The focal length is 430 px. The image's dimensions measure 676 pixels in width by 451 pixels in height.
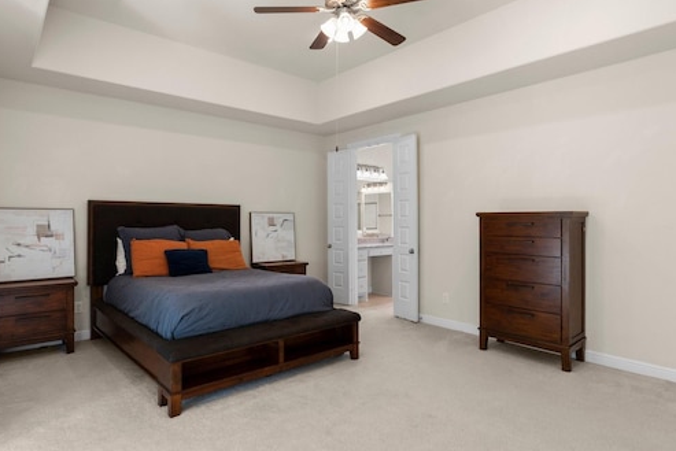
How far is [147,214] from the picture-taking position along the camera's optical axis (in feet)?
15.7

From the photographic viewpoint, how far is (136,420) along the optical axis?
2697mm

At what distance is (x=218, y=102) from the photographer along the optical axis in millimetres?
4824

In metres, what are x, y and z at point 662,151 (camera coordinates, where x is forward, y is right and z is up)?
(3.20, 2.49, 0.57)

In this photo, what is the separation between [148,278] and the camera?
13.4 ft

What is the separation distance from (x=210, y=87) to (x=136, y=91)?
0.74 meters

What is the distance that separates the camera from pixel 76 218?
14.5 ft

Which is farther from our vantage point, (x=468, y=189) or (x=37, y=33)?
(x=468, y=189)

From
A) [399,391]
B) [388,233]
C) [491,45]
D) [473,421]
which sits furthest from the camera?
[388,233]

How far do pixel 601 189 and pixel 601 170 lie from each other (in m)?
0.16

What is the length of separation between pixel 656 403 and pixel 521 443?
3.90 ft

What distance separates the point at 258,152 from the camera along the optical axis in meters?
5.78

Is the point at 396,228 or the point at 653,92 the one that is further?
the point at 396,228

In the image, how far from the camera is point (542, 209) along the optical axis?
3.98 m

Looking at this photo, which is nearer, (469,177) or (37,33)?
(37,33)

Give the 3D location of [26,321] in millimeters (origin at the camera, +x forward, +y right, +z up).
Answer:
(3781, -2621, -806)

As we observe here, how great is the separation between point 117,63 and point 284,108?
1.88m

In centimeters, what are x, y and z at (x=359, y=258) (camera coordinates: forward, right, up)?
(634, 33, -48)

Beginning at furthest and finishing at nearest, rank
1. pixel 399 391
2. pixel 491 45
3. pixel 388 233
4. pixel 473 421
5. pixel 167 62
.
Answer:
pixel 388 233
pixel 167 62
pixel 491 45
pixel 399 391
pixel 473 421

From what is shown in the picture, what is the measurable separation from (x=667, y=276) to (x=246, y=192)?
14.8 feet

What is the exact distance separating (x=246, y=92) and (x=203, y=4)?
1410 mm

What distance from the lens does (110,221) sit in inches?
179

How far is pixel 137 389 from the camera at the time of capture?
3152 millimetres
